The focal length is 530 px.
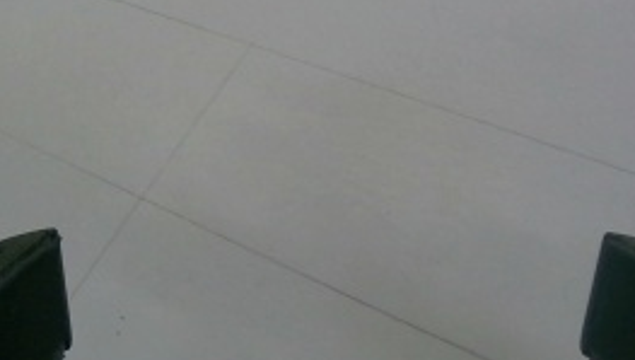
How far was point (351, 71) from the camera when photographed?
0.806 ft

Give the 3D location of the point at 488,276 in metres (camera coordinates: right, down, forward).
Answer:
(0.062, 0.035, 0.194)

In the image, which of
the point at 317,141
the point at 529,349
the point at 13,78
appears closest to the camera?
the point at 529,349

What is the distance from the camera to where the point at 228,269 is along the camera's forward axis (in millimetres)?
197

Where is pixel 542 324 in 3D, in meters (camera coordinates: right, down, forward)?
(0.078, 0.051, 0.185)

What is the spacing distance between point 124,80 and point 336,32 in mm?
104

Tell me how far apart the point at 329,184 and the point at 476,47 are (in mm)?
99

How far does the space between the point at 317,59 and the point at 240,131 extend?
5.2cm

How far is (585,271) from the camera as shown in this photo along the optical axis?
195mm

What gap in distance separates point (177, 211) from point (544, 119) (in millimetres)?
157

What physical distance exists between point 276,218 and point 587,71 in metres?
0.15

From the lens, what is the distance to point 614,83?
0.784ft

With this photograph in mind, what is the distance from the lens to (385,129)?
229mm

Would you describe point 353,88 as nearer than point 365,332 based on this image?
No

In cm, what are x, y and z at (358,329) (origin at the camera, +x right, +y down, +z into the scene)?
(1.4, 5.3, 18.5)

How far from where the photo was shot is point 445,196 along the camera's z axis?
0.695 ft

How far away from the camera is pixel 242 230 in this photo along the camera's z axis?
0.21m

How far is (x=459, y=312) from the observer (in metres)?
0.19

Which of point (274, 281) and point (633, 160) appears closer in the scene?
point (274, 281)

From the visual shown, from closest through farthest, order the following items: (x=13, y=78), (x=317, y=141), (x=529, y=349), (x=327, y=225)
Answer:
1. (x=529, y=349)
2. (x=327, y=225)
3. (x=317, y=141)
4. (x=13, y=78)

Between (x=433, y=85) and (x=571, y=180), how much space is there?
69 mm

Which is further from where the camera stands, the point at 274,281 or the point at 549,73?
the point at 549,73

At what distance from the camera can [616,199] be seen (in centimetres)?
21.1
